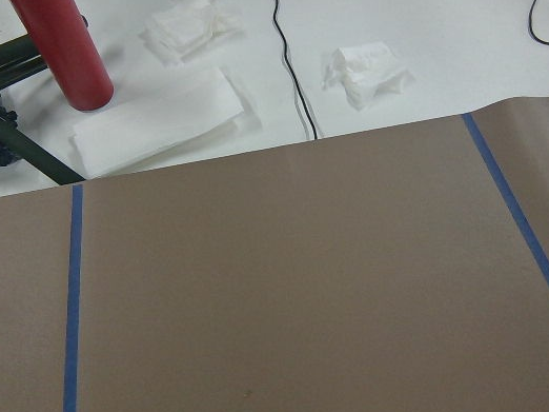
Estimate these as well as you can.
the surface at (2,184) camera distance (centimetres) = 61.1
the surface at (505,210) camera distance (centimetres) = 44.7
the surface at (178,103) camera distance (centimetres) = 65.1
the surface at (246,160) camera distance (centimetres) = 48.9
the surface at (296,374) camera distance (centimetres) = 38.5
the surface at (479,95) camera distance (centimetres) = 65.5
